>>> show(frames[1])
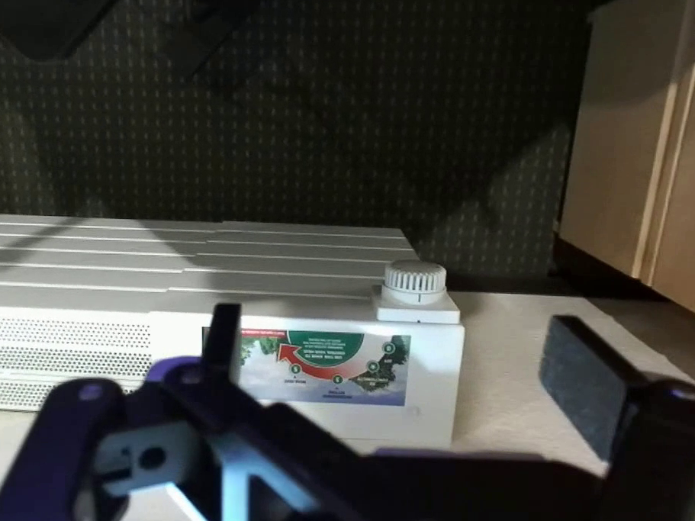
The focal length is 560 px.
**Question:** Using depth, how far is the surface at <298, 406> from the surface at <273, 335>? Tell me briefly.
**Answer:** 79 mm

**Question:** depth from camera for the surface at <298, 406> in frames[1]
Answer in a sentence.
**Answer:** The depth is 557 mm.

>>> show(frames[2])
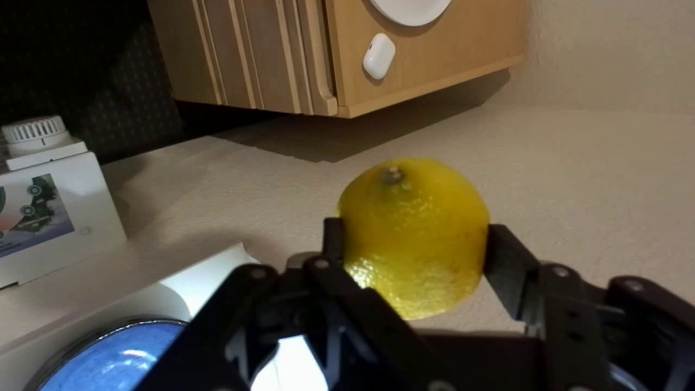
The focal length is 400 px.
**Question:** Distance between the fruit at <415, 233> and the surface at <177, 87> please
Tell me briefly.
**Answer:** About 965 mm.

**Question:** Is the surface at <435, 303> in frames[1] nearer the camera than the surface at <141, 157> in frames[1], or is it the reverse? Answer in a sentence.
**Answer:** The surface at <435, 303> in frames[1] is nearer the lens.

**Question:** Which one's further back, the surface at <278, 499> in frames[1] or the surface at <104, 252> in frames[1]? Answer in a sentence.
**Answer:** The more distant is the surface at <104, 252> in frames[1].

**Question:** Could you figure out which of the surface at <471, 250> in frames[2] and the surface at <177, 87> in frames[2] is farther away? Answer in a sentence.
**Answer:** The farther one is the surface at <177, 87> in frames[2].

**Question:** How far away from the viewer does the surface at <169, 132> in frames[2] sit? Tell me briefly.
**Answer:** Roughly 1023 mm.

